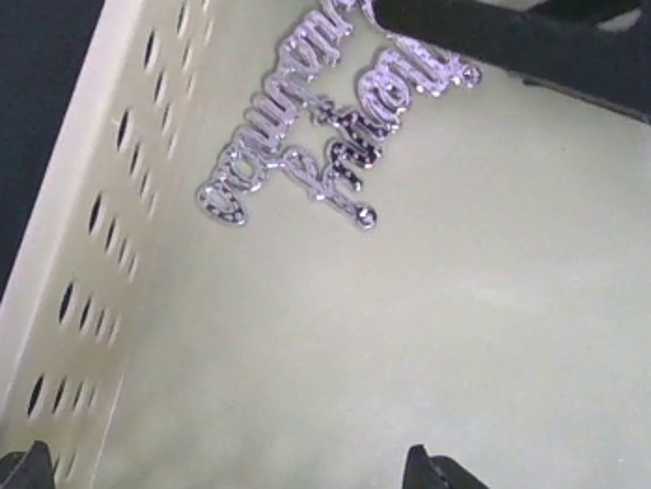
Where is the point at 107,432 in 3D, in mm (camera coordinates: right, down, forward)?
(-51, 44, 168)

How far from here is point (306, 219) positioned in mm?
188

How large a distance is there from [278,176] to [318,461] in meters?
0.07

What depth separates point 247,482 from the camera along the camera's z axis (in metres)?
0.17

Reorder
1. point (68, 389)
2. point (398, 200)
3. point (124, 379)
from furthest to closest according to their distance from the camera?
point (398, 200), point (124, 379), point (68, 389)

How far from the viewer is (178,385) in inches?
6.86

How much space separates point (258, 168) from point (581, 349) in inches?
3.69

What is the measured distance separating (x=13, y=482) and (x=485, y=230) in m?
0.14

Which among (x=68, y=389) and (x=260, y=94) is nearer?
(x=68, y=389)

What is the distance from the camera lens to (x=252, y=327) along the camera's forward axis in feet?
0.59

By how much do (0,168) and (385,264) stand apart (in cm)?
10.1

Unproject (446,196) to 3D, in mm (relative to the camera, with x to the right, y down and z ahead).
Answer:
(31, -12, 196)

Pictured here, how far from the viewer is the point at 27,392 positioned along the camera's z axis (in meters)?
0.10

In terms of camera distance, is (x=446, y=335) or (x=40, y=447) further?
(x=446, y=335)

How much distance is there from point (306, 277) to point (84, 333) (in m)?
0.07

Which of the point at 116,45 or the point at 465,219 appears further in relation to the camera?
the point at 465,219

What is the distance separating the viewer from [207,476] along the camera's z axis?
0.17 meters

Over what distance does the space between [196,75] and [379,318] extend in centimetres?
7.4

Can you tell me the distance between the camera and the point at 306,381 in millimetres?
180

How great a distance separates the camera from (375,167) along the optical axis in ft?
0.64

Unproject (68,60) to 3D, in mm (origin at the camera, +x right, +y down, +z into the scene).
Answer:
(-68, -49, 187)

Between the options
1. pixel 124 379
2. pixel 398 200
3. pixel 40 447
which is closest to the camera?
pixel 40 447

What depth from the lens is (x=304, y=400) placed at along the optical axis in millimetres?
179
